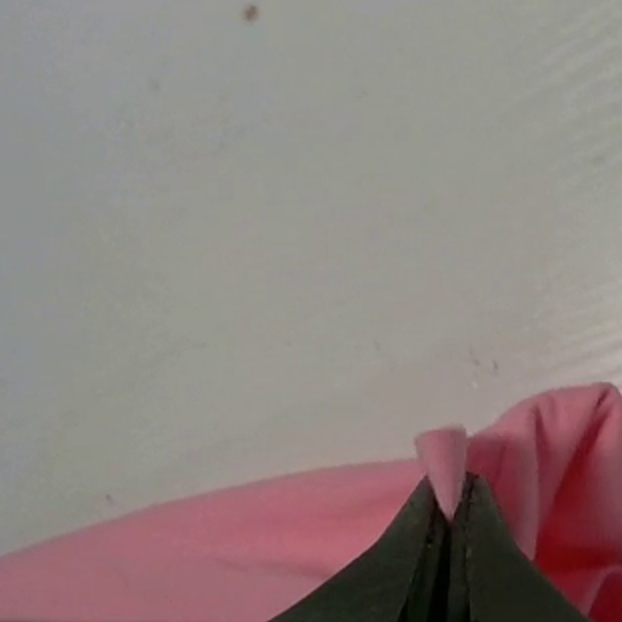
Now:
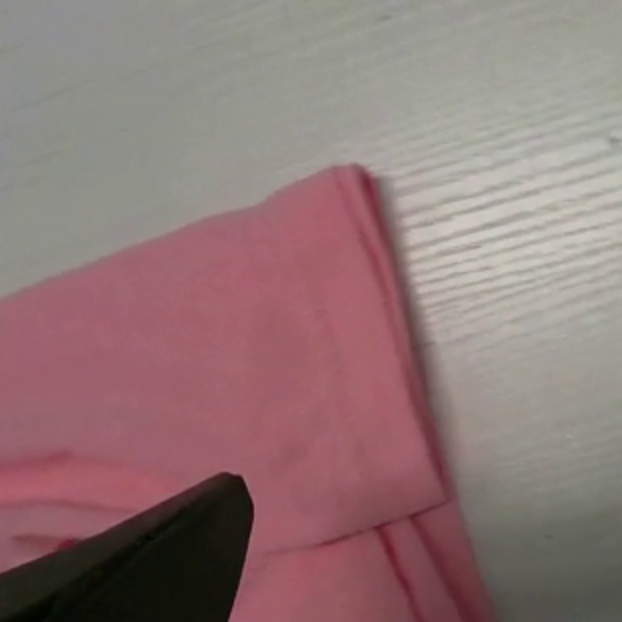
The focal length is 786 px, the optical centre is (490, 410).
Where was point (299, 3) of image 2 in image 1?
[515, 154]
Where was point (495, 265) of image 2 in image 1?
out of view
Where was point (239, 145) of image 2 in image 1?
[458, 301]
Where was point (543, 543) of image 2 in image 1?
out of view
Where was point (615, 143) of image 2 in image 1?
out of view
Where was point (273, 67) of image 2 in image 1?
[490, 221]
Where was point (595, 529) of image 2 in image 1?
out of view
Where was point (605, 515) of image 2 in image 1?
out of view
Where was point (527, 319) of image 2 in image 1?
out of view
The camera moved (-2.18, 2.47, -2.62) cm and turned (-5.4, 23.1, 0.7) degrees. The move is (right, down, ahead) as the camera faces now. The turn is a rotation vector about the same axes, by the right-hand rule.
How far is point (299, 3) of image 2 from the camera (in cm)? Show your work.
Match in image 1: (515, 154)
Lens distortion: small
Corrected for the turn = (515, 154) rotated by (5.4, -23.1, -0.7) degrees = (174, 47)
Disparity in x = 174 - 299 = -125 px
Pixels from centre = 174 - 490 = -316 px
Depth = (focal length × move right - pixels from centre × move ahead) / disparity = (786 × (-2.18) - (-316) × (-2.62)) / (-125) = (-1713.48 - 827.92) / (-125) = -2541.4 / (-125) = 20.3 cm
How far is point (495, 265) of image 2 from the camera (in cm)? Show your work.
Match in image 1: out of view, so can't triangulate
Estimated depth ≈ 20.2 cm
